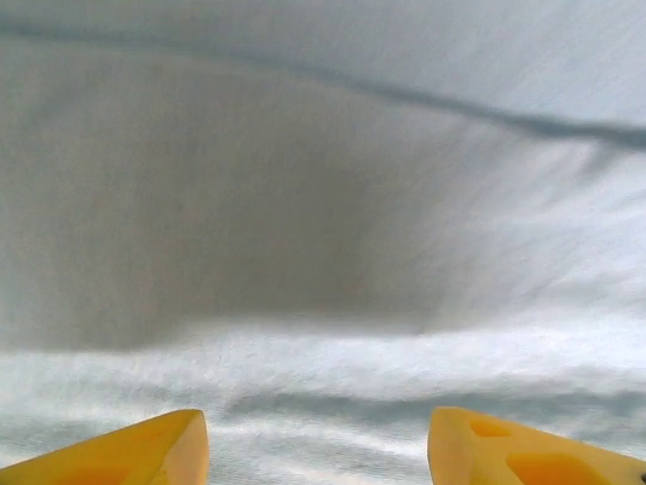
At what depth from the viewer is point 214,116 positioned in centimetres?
9.9

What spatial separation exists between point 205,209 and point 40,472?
5.9 centimetres

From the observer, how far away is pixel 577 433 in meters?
0.134

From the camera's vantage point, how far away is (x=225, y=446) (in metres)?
0.128

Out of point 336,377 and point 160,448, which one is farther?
point 336,377

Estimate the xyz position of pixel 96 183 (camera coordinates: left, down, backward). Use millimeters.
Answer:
(50, -13, -102)

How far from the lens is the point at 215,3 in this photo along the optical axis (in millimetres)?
92

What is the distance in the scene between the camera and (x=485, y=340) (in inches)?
4.78

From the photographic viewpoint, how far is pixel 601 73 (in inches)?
3.99

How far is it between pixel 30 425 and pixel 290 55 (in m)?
0.116

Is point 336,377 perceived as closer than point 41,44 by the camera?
No

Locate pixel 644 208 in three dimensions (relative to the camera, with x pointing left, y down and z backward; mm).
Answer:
(-75, -8, -112)

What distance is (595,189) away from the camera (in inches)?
4.32

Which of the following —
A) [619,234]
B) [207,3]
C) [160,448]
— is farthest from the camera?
[619,234]

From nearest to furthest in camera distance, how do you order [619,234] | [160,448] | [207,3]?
[160,448] < [207,3] < [619,234]

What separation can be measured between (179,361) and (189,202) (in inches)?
1.64

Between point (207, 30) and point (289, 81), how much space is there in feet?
0.062

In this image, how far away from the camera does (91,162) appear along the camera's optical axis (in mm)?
101

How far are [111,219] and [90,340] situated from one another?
1.29 inches

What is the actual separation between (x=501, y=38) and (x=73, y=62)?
87mm

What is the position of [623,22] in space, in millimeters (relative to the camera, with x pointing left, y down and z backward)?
(-61, -45, -98)

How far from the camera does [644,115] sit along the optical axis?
10.5 cm
